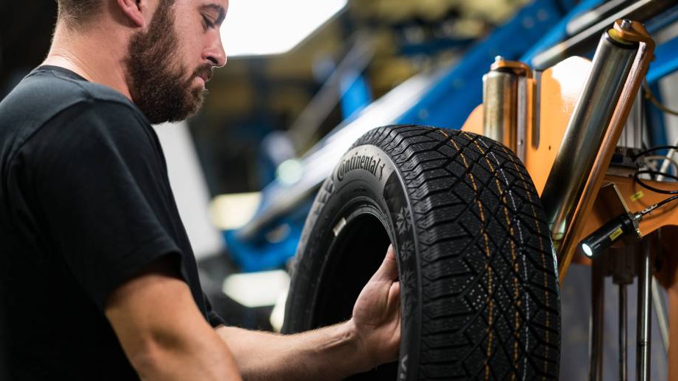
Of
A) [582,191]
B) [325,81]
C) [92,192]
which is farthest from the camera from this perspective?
[325,81]

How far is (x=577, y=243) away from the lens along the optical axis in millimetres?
1320

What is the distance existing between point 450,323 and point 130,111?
0.51 meters

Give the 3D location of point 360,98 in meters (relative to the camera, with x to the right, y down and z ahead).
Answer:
(0.13, -0.56, 4.89)

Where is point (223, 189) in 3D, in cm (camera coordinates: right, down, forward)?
(-132, -2, 920)

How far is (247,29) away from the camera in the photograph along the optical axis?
7.29 metres

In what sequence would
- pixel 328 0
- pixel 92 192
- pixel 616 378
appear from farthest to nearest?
1. pixel 328 0
2. pixel 616 378
3. pixel 92 192

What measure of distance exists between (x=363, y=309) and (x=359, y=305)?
0.03ft

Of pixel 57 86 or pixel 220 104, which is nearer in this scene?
pixel 57 86

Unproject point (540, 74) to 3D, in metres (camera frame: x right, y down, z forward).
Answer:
(0.38, -0.22, 1.51)

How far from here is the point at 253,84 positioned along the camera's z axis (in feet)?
29.7

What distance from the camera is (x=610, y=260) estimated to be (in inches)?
65.0

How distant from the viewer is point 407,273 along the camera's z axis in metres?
1.18

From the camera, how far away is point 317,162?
4.04m

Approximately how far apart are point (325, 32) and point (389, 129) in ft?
26.1

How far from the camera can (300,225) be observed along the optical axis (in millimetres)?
4261

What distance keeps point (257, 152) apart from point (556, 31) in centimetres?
621

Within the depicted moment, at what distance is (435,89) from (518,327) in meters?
2.17

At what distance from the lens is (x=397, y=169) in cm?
126

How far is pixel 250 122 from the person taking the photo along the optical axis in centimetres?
878

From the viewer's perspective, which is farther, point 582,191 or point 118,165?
point 582,191

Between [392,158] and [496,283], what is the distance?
28cm

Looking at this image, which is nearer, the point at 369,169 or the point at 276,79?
the point at 369,169
